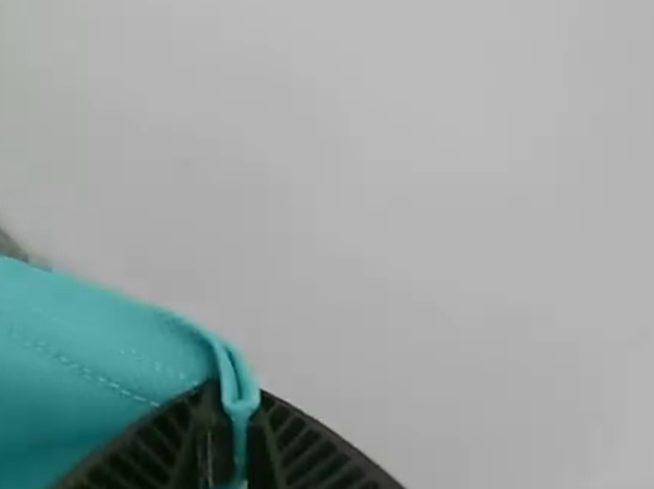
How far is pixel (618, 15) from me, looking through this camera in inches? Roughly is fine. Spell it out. Fifteen inches.
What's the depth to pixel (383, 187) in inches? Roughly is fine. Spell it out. Seventeen inches.
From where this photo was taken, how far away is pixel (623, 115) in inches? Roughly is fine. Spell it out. Sixteen inches.
